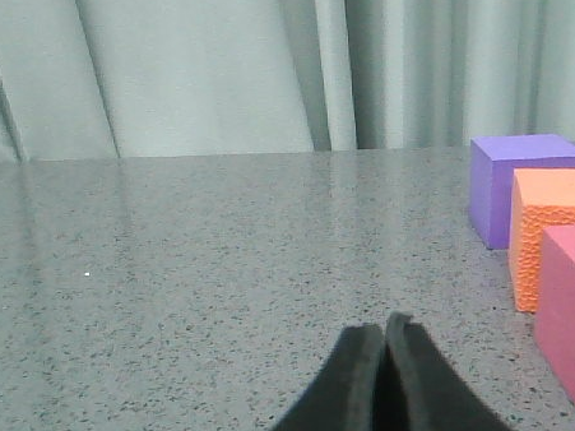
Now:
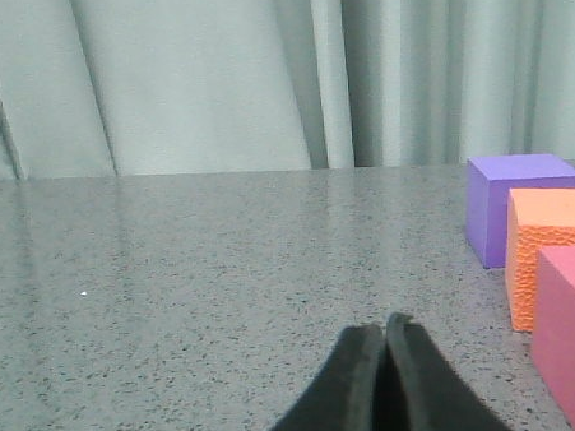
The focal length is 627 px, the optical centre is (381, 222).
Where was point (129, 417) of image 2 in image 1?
[133, 396]
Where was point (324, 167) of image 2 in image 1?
[326, 149]
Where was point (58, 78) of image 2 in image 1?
[58, 59]
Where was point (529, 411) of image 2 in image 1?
[533, 390]
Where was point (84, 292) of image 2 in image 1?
[87, 273]
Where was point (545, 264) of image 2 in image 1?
[549, 244]
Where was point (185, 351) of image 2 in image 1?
[189, 331]
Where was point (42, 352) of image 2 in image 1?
[46, 332]
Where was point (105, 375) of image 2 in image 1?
[109, 354]
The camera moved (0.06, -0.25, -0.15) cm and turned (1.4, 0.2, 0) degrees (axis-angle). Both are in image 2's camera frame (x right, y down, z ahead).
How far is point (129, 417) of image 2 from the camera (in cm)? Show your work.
In image 1: (133, 396)
Lens distortion: small
With the camera's turn undone = (133, 396) rotated by (-1.4, -0.2, 0) degrees = (129, 413)
Parallax in y = 413 − 417 = -4 px, too small to triangulate
Estimated depth ≈ 27.0 cm
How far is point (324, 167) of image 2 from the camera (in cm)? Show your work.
In image 1: (326, 149)
Lens distortion: small
With the camera's turn undone = (326, 149) rotated by (-1.4, -0.2, 0) degrees = (324, 164)
Parallax in y = 164 − 167 = -3 px, too small to triangulate
Estimated depth ≈ 67.7 cm
